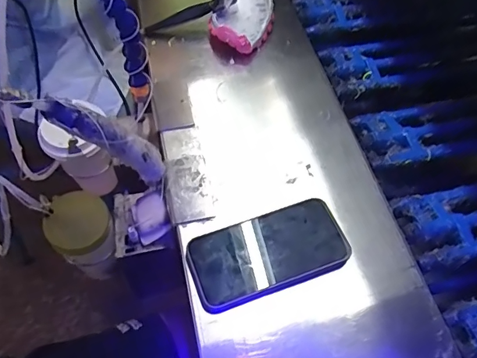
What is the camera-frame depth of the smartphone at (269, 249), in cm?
45.4
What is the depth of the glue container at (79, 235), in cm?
54.8
